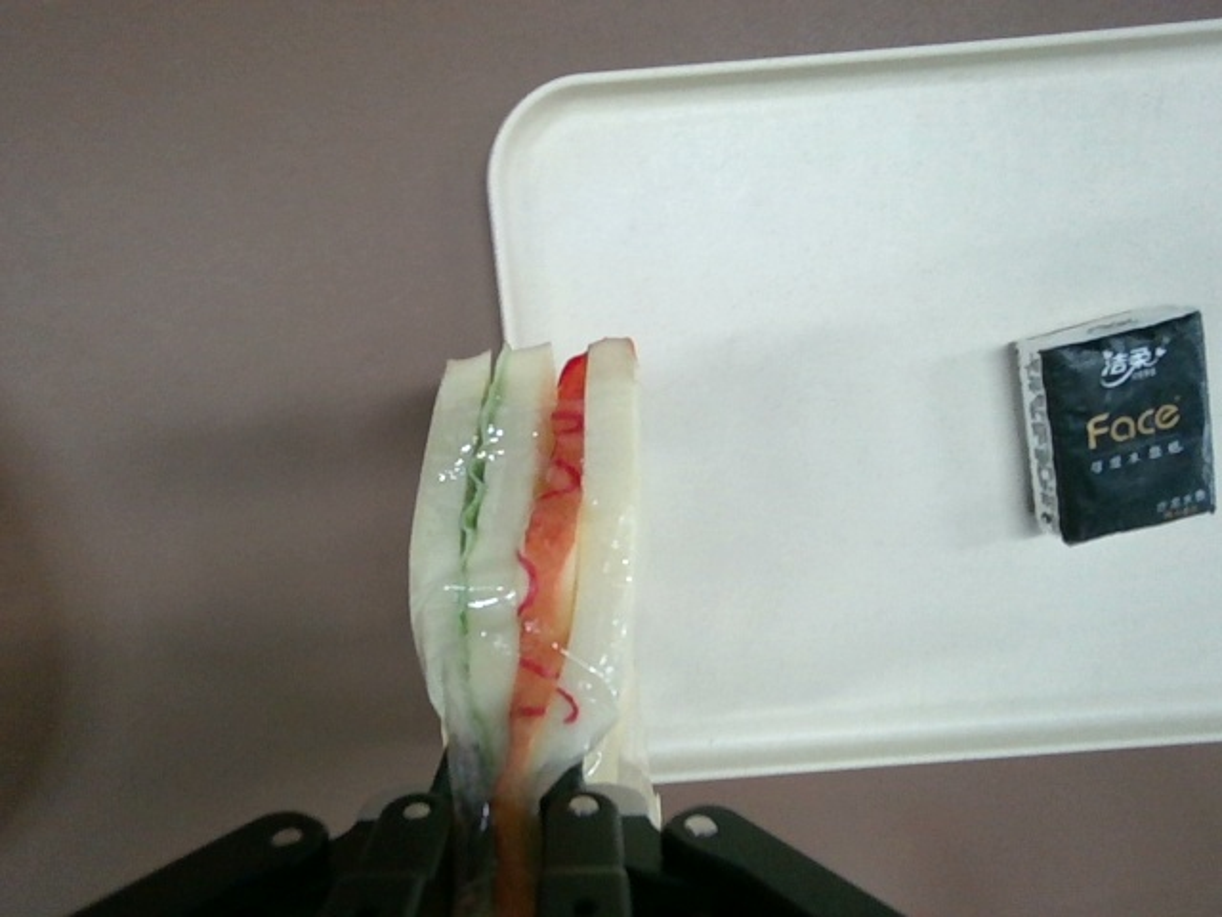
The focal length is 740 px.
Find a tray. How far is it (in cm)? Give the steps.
Position in the image: (821, 249)
Opposite edges: (850, 56), (903, 763)
Size in the image = sqrt((903 - 850)^2 + (763 - 56)^2) = 709 px
Real size ≈ 27.5 cm
Distance = focal length * real size / size in the image = 740 * 27.5 / 709 = 28.7 cm
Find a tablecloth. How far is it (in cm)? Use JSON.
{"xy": [212, 381], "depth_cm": 27.9}
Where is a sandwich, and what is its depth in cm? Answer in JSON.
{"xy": [527, 574], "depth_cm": 14.6}
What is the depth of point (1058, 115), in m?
0.257
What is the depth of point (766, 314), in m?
0.272
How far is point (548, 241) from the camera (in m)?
0.267
